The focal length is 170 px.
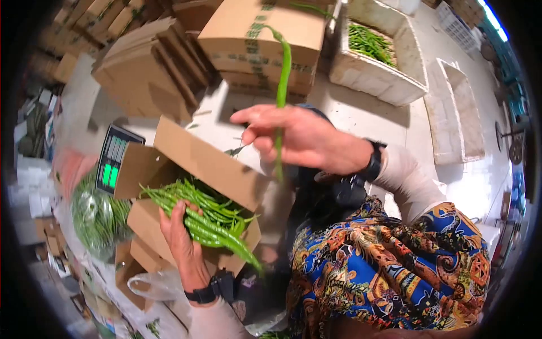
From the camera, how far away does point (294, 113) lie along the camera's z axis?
197 millimetres

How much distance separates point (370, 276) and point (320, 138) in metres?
0.198

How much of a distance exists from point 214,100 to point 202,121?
4.43 inches

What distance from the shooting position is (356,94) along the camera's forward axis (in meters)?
0.739

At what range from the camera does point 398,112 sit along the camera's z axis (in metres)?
0.729

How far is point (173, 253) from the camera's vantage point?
0.784 feet

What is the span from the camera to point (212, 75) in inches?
28.68

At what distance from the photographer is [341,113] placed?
737 millimetres

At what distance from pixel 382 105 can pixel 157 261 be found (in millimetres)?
1280

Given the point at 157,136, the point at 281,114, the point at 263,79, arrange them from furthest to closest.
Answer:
1. the point at 263,79
2. the point at 157,136
3. the point at 281,114

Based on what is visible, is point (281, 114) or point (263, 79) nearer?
point (281, 114)

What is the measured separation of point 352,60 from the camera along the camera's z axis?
0.532 meters

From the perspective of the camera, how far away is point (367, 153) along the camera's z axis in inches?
8.67

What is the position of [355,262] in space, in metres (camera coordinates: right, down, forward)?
(0.130, 0.159, 0.213)

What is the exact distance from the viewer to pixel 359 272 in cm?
18.8

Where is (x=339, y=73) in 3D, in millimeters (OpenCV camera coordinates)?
(290, -370, 638)

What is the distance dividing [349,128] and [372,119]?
0.157m

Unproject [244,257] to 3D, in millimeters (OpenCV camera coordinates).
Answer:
(-51, 179, 281)

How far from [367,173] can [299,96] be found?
0.504 meters

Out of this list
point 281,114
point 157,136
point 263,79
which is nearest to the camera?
point 281,114

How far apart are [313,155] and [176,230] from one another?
0.256 m
